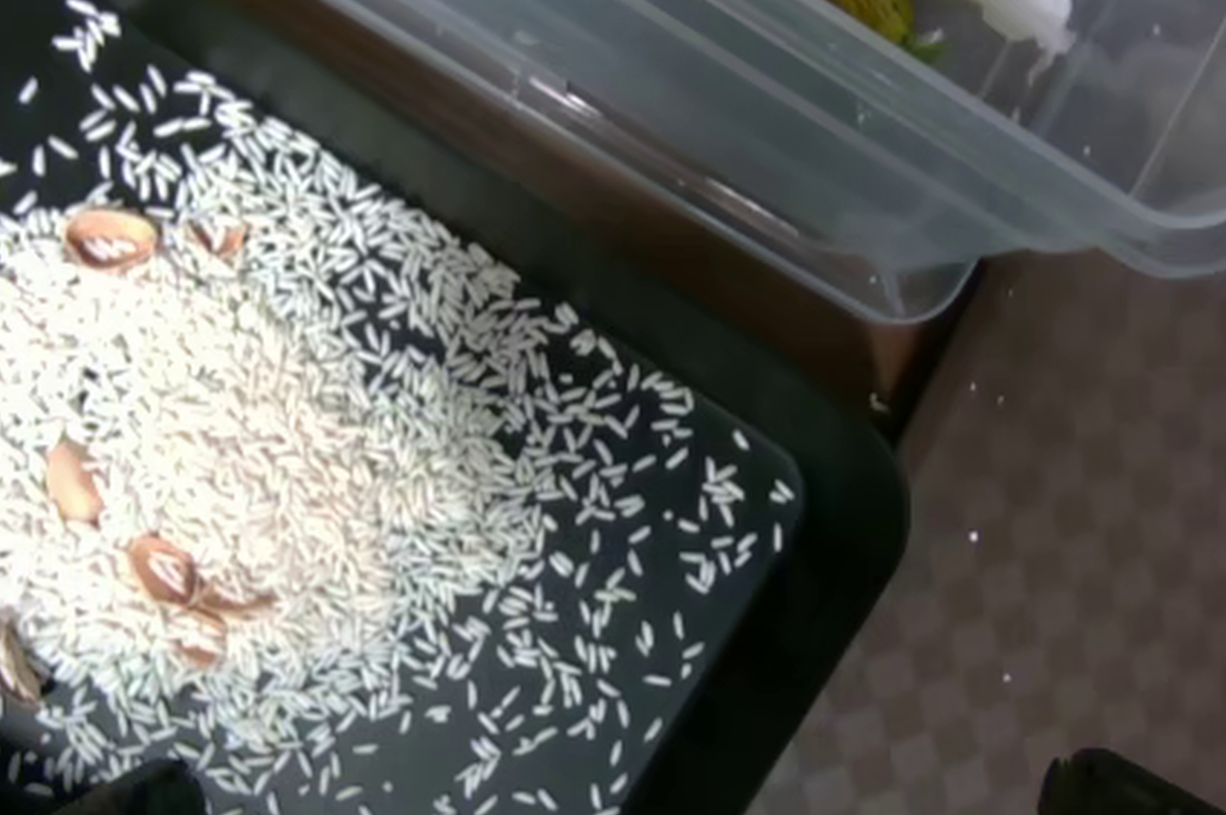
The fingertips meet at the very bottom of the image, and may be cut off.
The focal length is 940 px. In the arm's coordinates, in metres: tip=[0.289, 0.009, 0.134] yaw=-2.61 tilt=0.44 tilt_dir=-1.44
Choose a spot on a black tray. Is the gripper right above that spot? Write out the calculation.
Black tray: at (712, 761)
Spot straight below the gripper: (515, 578)
Gap right in the image ≈ 0.048 m
Gap up in the image ≈ -0.046 m
Image right, in the arm's axes = (cos(yaw), sin(yaw)) = (cos(-2.61), sin(-2.61)) = (-0.862, -0.507)
Image up, in the arm's axes = (-sin(yaw), cos(yaw)) = (0.507, -0.862)
Move = gap right * image right + gap up * image up = 0.048 * (-0.862, -0.507) + (-0.046) * (0.507, -0.862) = (-0.065, 0.015) m
New position = tip + move = (0.289, 0.009) + (-0.065, 0.015) = (0.224, 0.024) m
Distance to move = sqrt((-0.065)^2 + 0.015^2) = 0.067 m
Lined up (within 0.02 m)? 0.067 >= 0.02, so no
